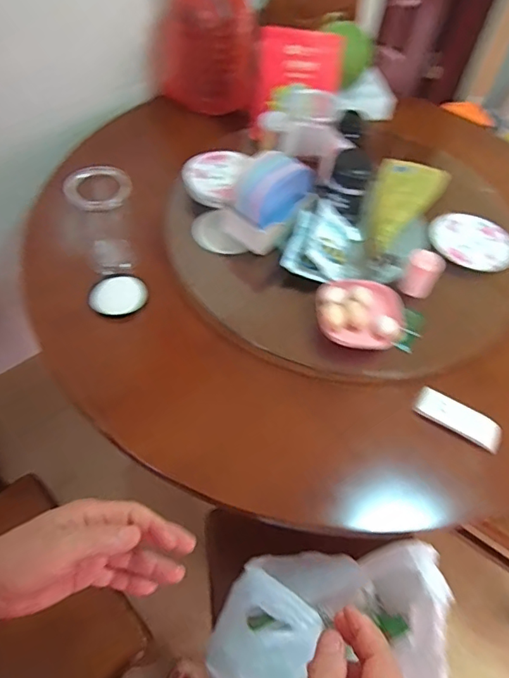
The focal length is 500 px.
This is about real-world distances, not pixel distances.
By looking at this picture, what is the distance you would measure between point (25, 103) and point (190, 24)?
0.434 meters

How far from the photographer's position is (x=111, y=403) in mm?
920

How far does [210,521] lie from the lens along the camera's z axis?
3.405 feet

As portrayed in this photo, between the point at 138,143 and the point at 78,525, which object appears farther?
the point at 138,143

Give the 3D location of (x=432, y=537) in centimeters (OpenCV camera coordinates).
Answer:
(51.3, 57.3, 143.5)

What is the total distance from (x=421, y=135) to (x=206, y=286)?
2.757ft

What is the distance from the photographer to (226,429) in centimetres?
93.6

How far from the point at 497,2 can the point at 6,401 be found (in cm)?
264.4

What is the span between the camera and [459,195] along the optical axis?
1.148 meters

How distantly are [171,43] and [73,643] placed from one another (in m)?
1.282

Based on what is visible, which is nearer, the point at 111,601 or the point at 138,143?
the point at 111,601

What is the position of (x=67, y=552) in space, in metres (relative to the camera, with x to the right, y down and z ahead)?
(-0.138, 0.157, 0.367)

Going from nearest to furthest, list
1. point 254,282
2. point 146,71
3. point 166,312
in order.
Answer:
point 166,312 → point 254,282 → point 146,71

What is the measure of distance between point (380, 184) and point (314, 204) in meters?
0.213

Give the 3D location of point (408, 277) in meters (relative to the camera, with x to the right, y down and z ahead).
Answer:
(0.285, -0.115, 0.926)

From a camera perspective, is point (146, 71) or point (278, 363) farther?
point (146, 71)

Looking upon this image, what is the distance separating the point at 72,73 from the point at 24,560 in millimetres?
1189

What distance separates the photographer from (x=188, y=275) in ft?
3.381

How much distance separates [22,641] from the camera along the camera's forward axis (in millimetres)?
886

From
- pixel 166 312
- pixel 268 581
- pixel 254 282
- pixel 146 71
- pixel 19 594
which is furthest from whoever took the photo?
pixel 146 71

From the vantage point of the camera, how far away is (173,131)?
4.282 feet

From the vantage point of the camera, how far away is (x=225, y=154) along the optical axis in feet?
3.652

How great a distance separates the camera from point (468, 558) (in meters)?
1.443
